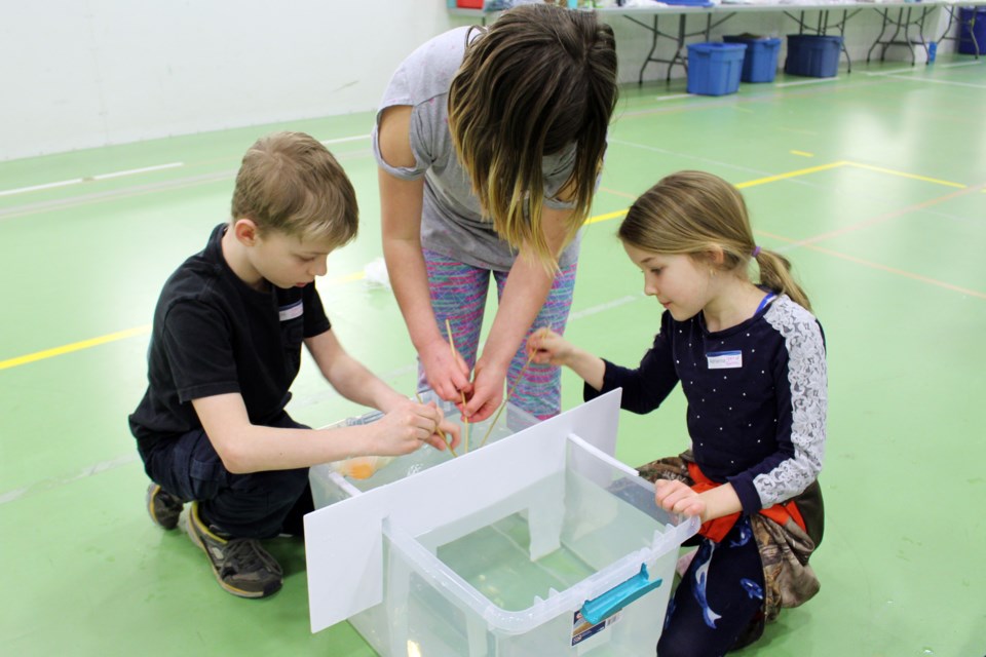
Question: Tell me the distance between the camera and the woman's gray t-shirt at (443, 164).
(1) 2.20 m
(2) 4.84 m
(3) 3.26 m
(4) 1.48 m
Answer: (1) 2.20 m

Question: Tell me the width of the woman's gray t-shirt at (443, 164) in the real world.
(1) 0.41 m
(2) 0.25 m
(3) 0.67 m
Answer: (1) 0.41 m

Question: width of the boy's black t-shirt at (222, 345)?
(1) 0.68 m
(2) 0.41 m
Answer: (2) 0.41 m

